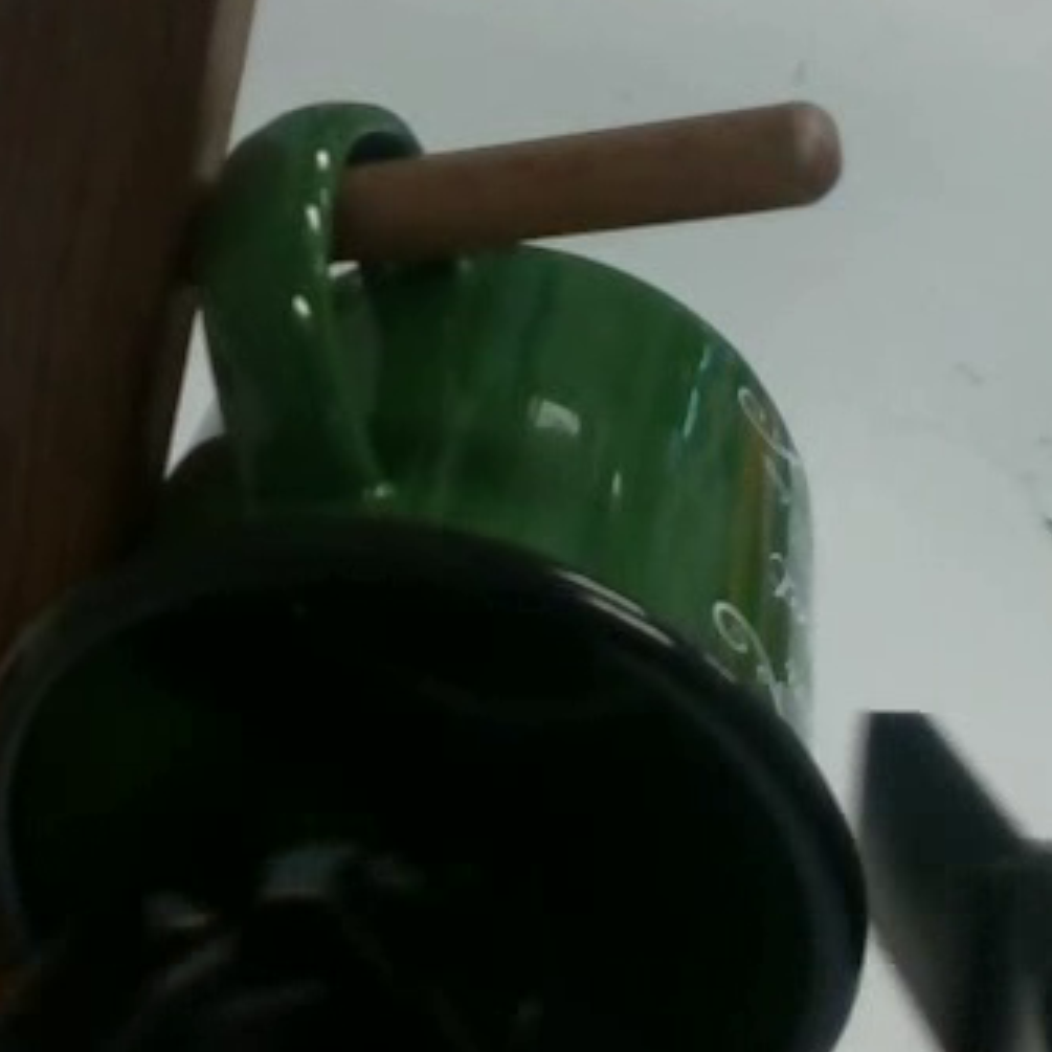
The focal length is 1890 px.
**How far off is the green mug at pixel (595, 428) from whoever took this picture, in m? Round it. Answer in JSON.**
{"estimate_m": 0.20}

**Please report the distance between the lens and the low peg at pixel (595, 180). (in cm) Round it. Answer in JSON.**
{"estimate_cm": 17}

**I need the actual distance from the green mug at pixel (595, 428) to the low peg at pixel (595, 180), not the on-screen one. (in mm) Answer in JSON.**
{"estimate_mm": 34}

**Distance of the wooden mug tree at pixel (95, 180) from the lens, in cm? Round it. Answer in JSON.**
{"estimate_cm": 18}

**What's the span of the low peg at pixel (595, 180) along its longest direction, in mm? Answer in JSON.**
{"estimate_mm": 48}

